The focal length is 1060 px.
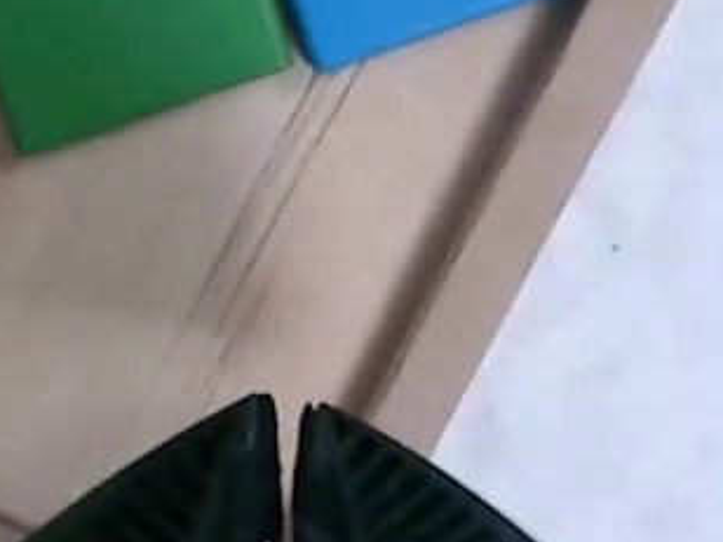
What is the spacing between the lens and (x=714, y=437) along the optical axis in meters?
0.148

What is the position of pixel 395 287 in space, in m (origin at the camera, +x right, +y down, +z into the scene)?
(0.005, 0.002, 0.141)

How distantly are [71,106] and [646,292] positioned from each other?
78 mm

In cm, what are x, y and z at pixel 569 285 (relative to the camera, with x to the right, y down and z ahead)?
(2.8, 0.2, 14.3)

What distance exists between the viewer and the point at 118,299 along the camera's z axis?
13.9 cm

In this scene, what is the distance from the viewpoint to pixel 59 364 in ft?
0.462

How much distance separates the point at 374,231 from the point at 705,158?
0.146ft

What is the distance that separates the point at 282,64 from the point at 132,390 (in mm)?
48

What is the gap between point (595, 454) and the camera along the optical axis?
0.486ft

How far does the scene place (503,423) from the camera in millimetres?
147

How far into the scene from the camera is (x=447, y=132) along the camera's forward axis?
0.136 meters

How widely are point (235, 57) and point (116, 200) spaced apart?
26mm

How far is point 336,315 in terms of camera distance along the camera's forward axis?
0.462 ft

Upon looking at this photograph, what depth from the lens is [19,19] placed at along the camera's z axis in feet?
0.406

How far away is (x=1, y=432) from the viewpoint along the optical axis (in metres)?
0.143

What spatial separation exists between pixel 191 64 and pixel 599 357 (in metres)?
0.067

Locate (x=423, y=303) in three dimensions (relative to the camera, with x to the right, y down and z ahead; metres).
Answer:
(0.008, 0.004, 0.141)
